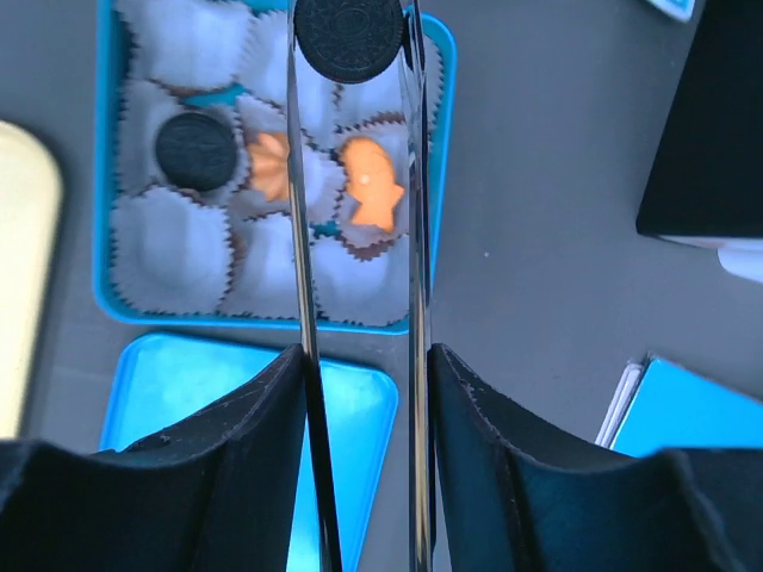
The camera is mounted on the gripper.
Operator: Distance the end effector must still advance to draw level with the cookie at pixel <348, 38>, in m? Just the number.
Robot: 0.057
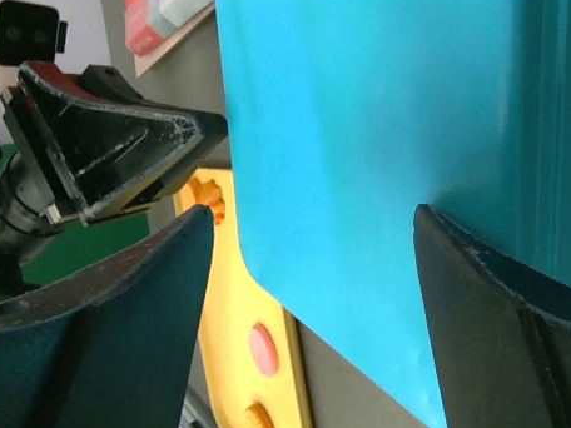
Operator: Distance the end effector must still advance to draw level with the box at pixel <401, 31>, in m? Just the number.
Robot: 0.035
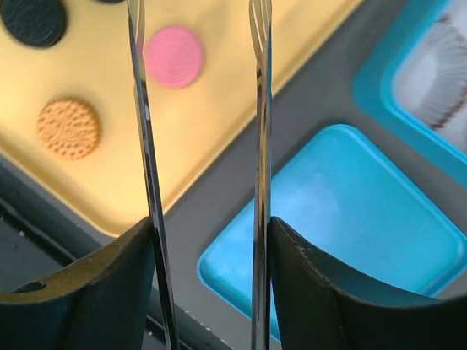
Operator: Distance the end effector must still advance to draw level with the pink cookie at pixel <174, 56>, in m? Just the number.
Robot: 0.151
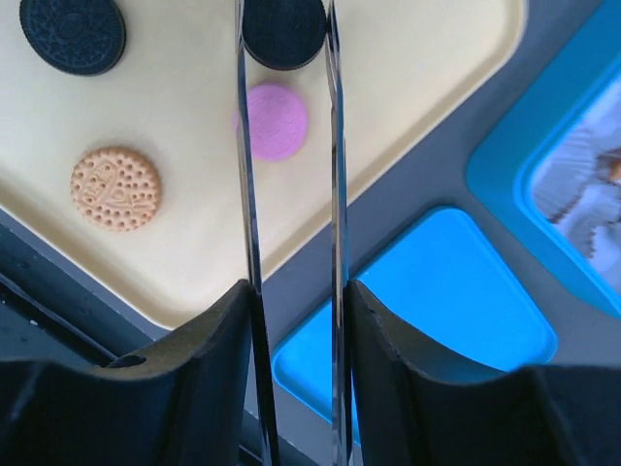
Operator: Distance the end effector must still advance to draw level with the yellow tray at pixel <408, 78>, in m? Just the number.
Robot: 0.148
